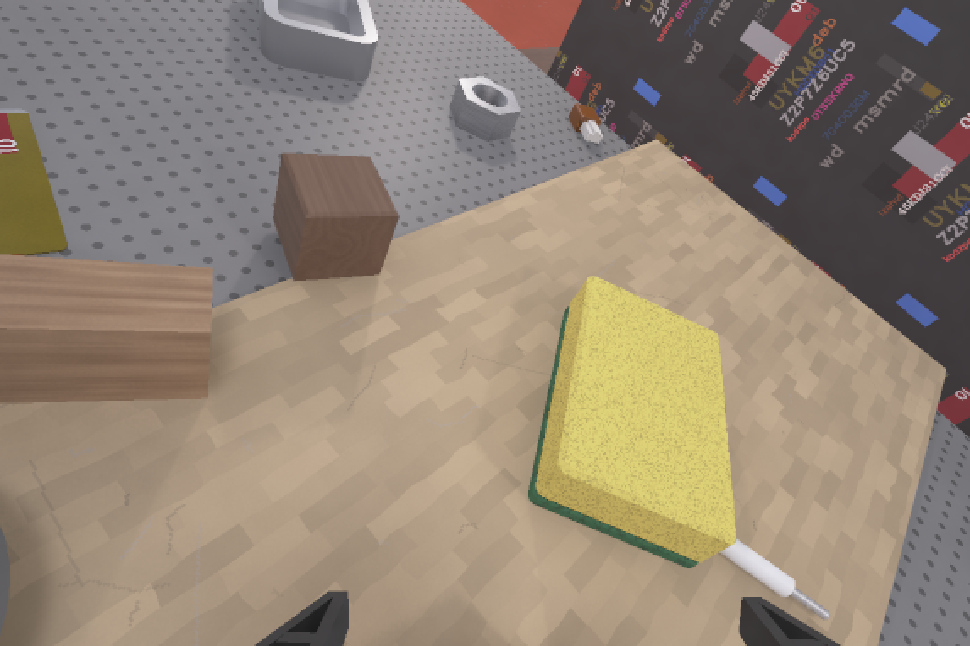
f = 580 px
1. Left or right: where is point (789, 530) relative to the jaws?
right
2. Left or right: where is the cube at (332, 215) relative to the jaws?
left
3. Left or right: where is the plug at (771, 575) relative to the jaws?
right
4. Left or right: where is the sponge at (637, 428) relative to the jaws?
right
